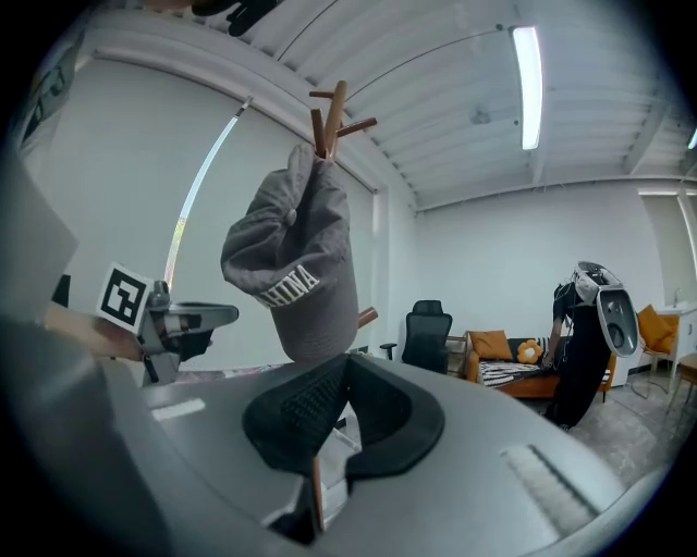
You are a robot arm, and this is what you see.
Taking depth into account, what's the distance between pixel <216, 374> and pixel <270, 272>? (in cm) Round it. Answer in JSON.
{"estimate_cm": 144}
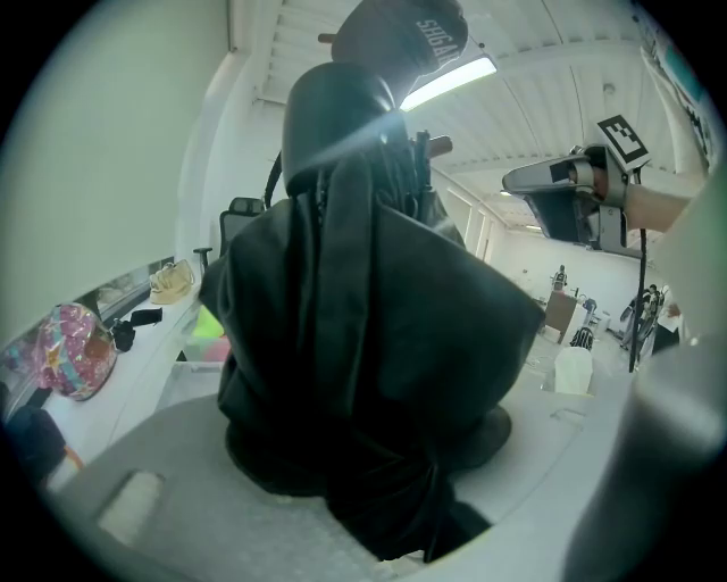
Taking depth into account, what's the distance between pixel <518, 232> and pixel <448, 264>? (in cm) Round it. Answer in JSON.
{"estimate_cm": 742}
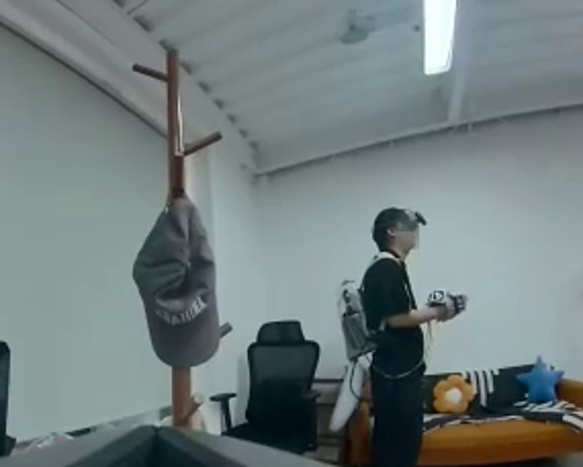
Taking depth into account, what's the distance between pixel <29, 320> and pixel <242, 177>? (in cm) Round it. Answer in JSON.
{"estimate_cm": 236}
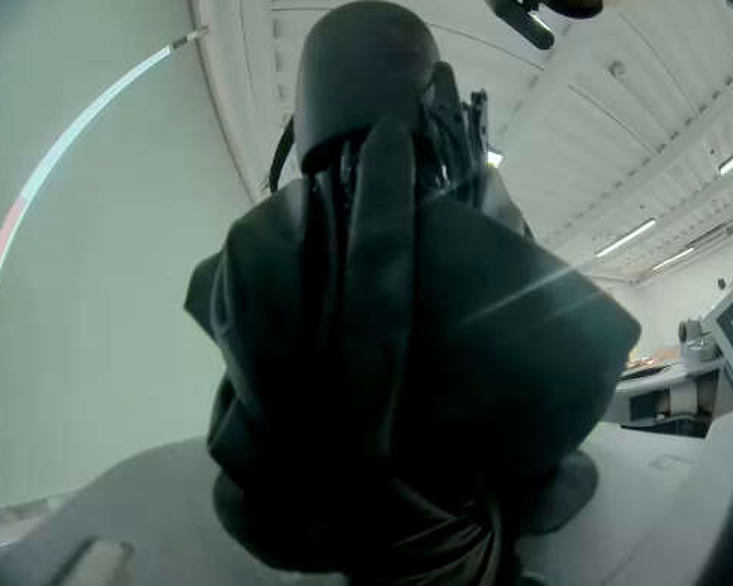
Taking depth into account, what's the distance between pixel <212, 358> and pixel <257, 141>? (in cm) Round it. Answer in JSON.
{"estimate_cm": 158}
